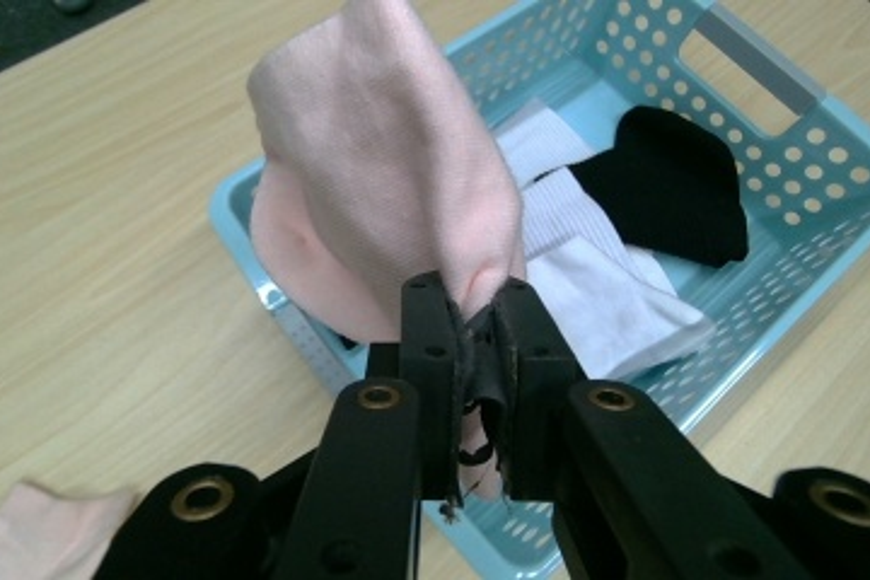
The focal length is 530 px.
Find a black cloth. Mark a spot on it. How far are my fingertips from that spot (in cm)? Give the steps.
Where the fingertips would meet: at (462, 325), depth ≈ 11.4 cm
Black cloth: at (660, 182), depth ≈ 32.6 cm
Forward = object depth − fingertip depth = 32.6 − 11.4 = 21.2 cm
Right of the fingertips ≈ 14.2 cm
Down from the fingertips ≈ -7.5 cm
Total distance = √(forward² + right² + down²) = √(21.2² + 14.2² + (-7.5)²) = 26.6 cm
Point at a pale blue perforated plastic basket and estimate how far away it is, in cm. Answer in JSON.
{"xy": [578, 54], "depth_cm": 37.1}
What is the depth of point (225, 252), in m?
0.315
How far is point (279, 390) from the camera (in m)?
0.289
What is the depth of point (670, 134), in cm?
33.9
